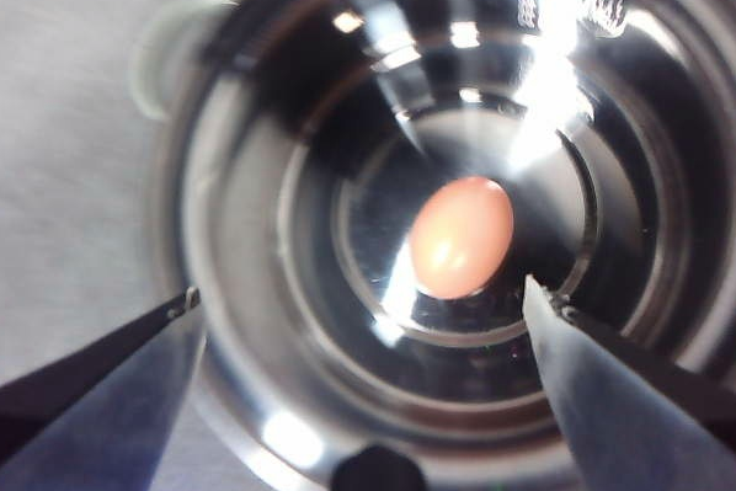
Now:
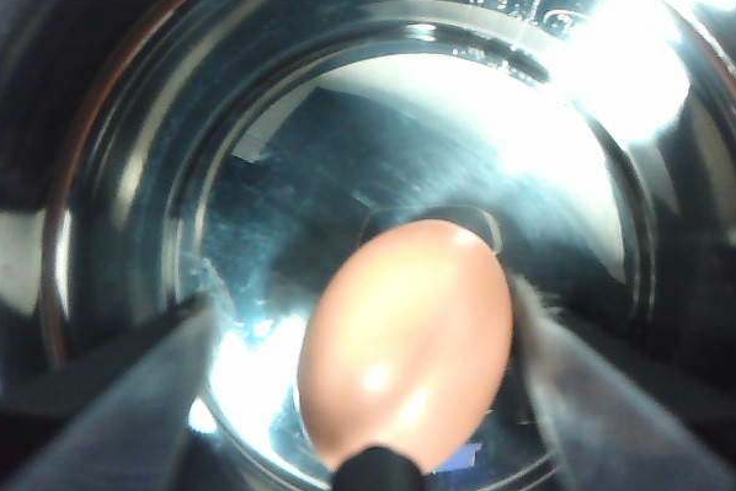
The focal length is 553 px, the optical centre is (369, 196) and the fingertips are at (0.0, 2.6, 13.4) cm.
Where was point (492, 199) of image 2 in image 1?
[506, 177]
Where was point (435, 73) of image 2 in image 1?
[475, 120]
